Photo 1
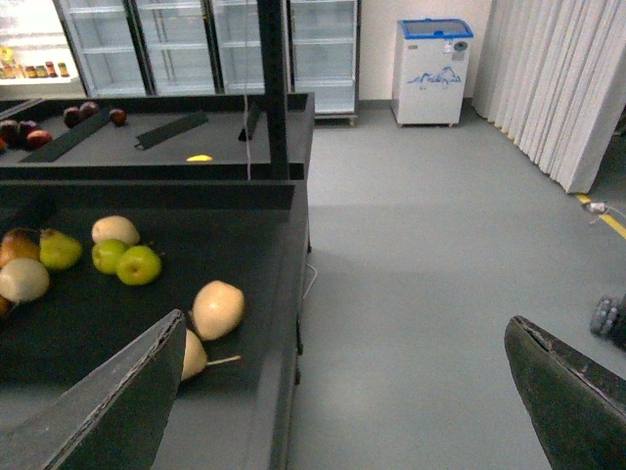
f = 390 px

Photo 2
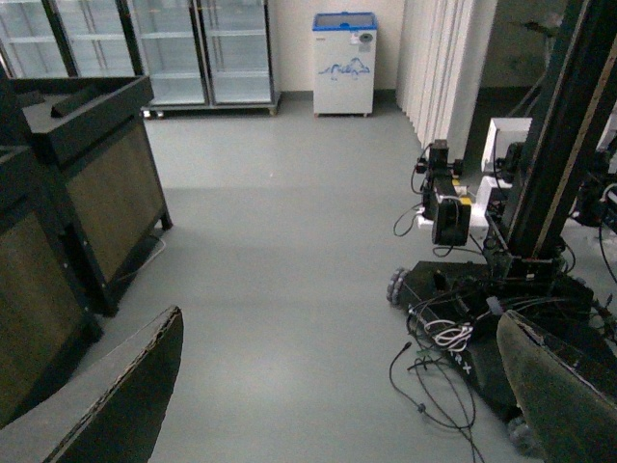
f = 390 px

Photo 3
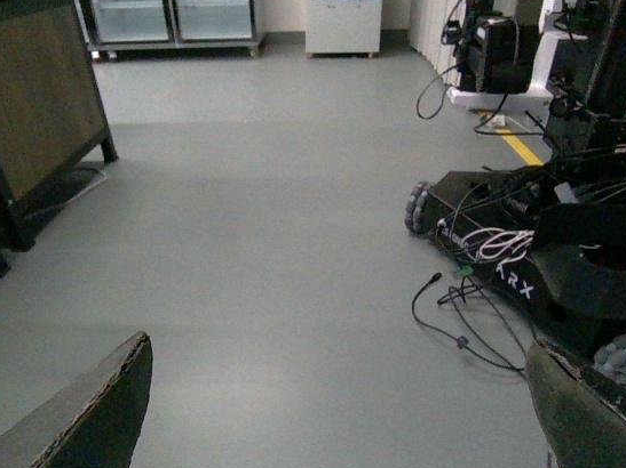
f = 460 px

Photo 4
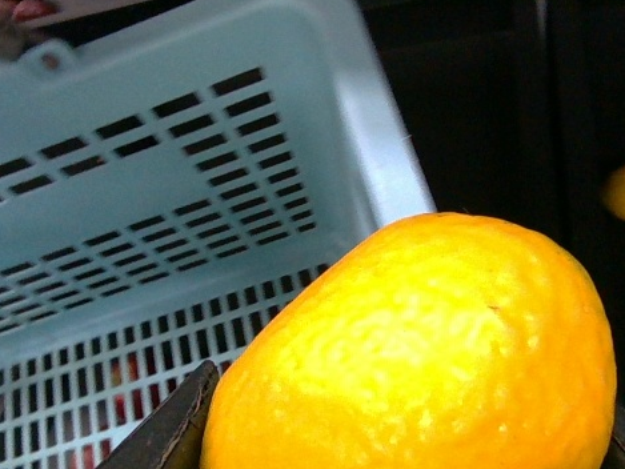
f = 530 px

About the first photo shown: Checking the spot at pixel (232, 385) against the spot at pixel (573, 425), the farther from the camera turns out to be the spot at pixel (232, 385).
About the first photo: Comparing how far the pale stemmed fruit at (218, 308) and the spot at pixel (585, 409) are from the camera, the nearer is the spot at pixel (585, 409).
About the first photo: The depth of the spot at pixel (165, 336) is 0.086 m.
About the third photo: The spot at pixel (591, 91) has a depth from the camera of 0.832 m.
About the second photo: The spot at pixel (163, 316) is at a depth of 0.092 m.
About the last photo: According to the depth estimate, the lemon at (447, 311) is 0.066 m from the camera.
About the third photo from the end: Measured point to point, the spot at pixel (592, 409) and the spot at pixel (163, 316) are 0.092 m apart.
